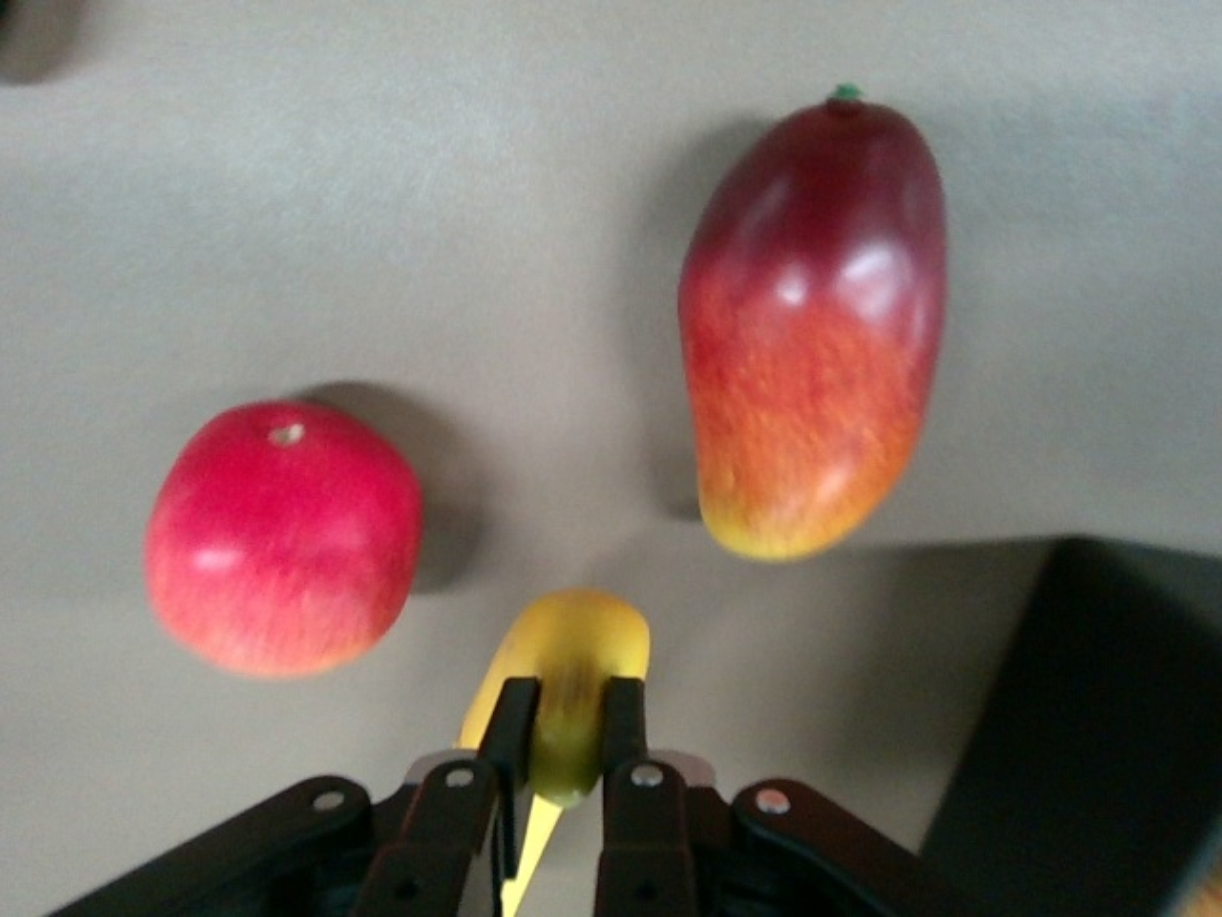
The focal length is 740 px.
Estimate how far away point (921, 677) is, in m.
0.273
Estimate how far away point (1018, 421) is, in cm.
23.4
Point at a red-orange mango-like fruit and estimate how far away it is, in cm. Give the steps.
Position in the image: (816, 325)
Endpoints: (812, 107), (812, 553)
Apparent span = 553 - 107 = 446 px
Real span ≈ 11.3 cm
Distance = focal length × real span / apparent span = 740 × 11.3 / 446 = 18.7 cm
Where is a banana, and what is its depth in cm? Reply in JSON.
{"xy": [571, 652], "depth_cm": 16.9}
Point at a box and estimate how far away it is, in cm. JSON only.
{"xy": [1117, 726], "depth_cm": 20.4}
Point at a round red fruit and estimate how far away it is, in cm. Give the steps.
Position in the image: (285, 537)
Endpoints: (253, 674), (313, 404)
Apparent span = √((313 - 253)² + (674 - 404)²) = 277 px
Real span ≈ 7.6 cm
Distance = focal length × real span / apparent span = 740 × 7.6 / 277 = 20.3 cm
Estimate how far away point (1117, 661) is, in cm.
20.9
